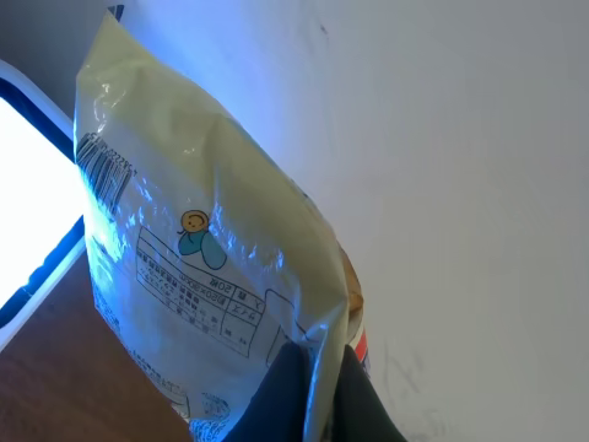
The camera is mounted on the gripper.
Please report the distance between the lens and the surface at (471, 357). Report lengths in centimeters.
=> 28cm, roughly.
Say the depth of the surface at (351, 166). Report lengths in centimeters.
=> The depth is 20cm.
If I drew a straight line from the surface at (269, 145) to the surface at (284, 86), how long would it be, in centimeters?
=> 3cm
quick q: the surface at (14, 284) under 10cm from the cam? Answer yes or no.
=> No
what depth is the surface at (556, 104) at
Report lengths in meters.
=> That's 0.17m.
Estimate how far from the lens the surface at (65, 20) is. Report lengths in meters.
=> Somewhere near 0.18m.
